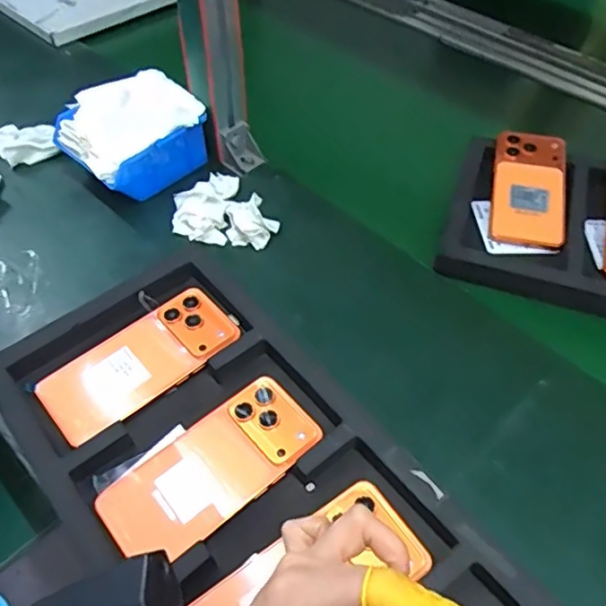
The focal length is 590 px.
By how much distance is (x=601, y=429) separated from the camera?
467mm

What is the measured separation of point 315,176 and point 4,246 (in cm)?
119.4

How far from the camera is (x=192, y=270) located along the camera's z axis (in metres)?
0.55

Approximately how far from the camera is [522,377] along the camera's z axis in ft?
1.63

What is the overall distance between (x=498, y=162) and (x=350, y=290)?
246 millimetres

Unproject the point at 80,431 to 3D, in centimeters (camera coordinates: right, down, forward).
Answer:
(-17.5, 10.1, 46.0)

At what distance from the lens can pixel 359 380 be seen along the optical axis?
0.48 meters

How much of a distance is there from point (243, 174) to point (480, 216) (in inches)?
10.54

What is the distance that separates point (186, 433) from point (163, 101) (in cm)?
35.3

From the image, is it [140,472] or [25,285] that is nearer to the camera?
[140,472]

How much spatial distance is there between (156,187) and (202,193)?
62 millimetres

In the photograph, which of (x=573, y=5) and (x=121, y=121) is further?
(x=573, y=5)

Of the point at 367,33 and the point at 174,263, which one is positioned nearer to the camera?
the point at 174,263

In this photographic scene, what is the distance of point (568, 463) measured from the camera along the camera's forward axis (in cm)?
45.3

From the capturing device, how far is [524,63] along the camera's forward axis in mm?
870

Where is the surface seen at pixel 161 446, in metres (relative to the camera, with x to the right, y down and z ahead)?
(-0.109, 0.111, 0.451)

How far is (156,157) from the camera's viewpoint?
2.044 feet

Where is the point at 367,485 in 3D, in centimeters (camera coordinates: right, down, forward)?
(4.7, 13.3, 42.7)

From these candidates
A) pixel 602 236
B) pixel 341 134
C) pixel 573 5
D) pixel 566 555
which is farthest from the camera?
pixel 341 134

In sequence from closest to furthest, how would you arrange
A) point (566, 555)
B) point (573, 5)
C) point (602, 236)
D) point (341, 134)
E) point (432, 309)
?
point (566, 555)
point (432, 309)
point (602, 236)
point (573, 5)
point (341, 134)

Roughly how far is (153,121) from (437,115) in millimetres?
1135

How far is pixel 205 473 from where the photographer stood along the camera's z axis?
17.21 inches

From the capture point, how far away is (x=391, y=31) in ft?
4.39
